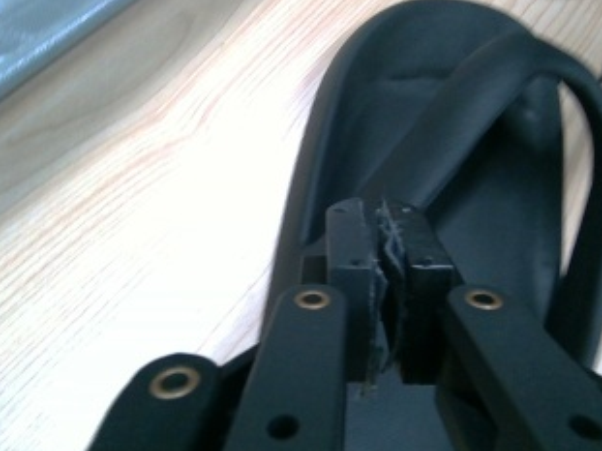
> What distance is point (351, 55) from the camera at in centimetres? Answer in JSON.
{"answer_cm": 19.5}
> distance from camera to point (6, 351) in centimetres? Answer in JSON.
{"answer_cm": 14.1}
> Looking at this photo, is point (270, 293) or point (227, 159) farther from where the picture was taken? Answer in JSON.
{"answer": "point (227, 159)"}
